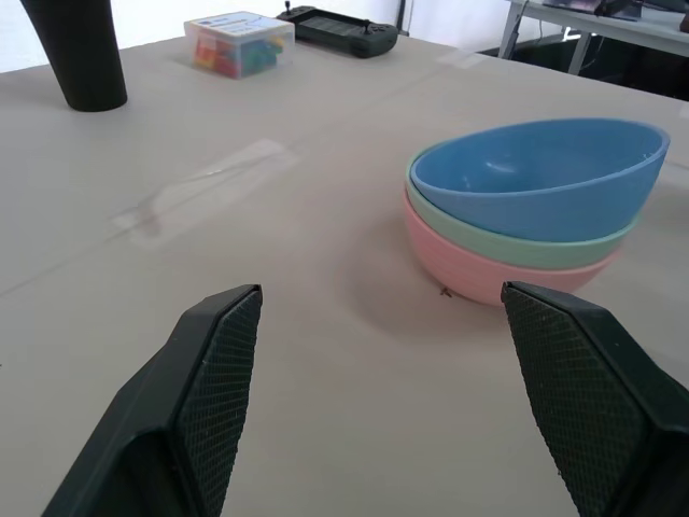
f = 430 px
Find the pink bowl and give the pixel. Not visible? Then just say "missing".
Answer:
(490,275)
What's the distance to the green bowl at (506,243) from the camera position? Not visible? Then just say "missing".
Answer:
~21.0 cm
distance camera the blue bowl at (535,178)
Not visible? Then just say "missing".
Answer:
~29.0 cm
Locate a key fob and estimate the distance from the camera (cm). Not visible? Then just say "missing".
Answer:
missing
